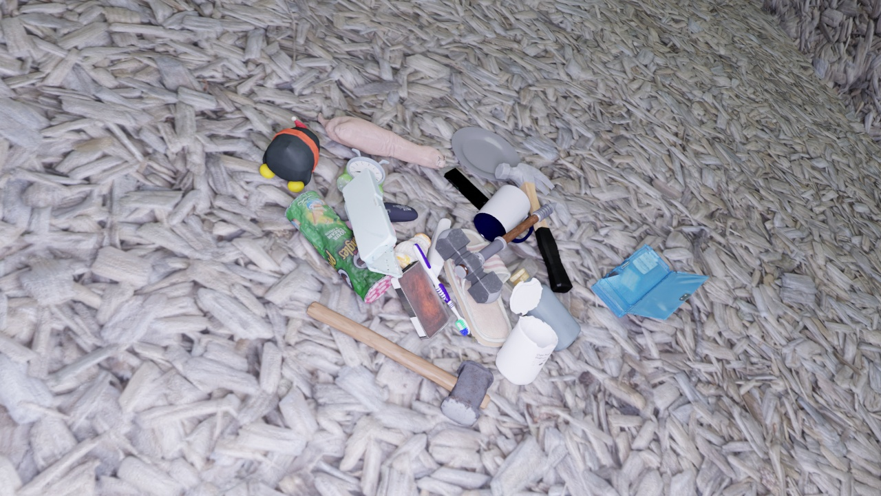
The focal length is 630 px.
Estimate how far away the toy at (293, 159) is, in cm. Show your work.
Edge pixels: (297, 118), (266, 178)
Physical size across the view ≈ 12.7 cm
Size in the image = √((297 − 266)² + (178 − 118)²) = 68 px
Depth = focal length × physical size ÷ size in the image = 630 × 12.7 ÷ 68 = 117.7 cm
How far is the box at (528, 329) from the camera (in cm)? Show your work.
Edge pixels: (537, 280), (513, 384)
Physical size across the view ≈ 18.3 cm
Size in the image = √((537 − 513)² + (384 − 280)²) = 107 px
Depth = focal length × physical size ÷ size in the image = 630 × 18.3 ÷ 107 = 107.7 cm
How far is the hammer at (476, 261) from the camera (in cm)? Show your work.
Edge pixels: (548, 204), (483, 303)
Physical size across the view ≈ 22.8 cm
Size in the image = √((548 − 483)² + (303 − 204)²) = 118 px
Depth = focal length × physical size ÷ size in the image = 630 × 22.8 ÷ 118 = 121.7 cm
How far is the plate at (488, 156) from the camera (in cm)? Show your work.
Edge pixels: (469, 126), (515, 166)
Physical size across the view ≈ 14.2 cm
Size in the image = √((515 − 469)² + (166 − 126)²) = 61 px
Depth = focal length × physical size ÷ size in the image = 630 × 14.2 ÷ 61 = 146.7 cm
